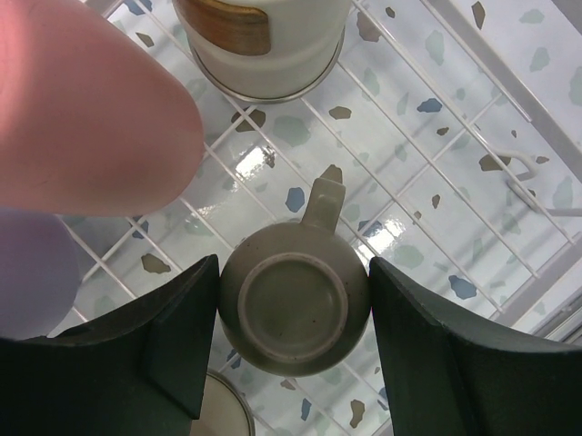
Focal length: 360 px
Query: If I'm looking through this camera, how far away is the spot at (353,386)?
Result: 23.5 centimeters
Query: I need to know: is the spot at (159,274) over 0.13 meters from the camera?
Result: yes
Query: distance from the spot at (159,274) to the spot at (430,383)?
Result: 19.1 centimeters
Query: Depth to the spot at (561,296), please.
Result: 23.8 centimeters
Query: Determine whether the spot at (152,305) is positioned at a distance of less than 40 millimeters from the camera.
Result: no
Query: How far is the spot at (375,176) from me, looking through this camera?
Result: 22.7 centimeters
